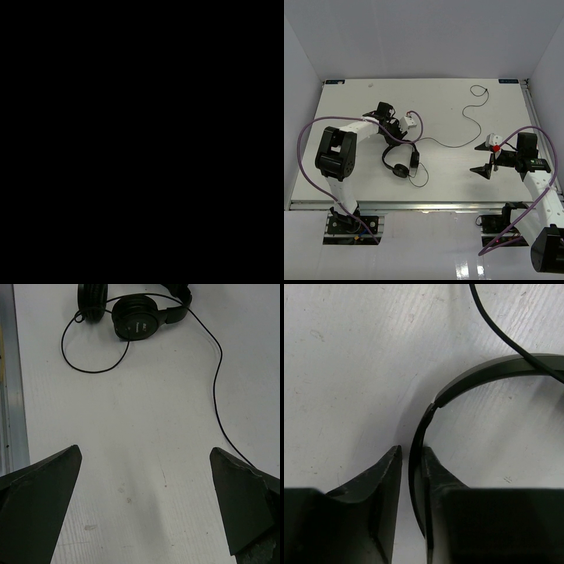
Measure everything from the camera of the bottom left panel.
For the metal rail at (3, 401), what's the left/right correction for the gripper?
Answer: 19.6 cm to the left
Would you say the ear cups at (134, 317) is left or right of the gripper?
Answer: Left
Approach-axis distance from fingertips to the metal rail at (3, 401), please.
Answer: ~13.4 cm
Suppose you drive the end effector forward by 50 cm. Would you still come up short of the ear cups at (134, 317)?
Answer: No
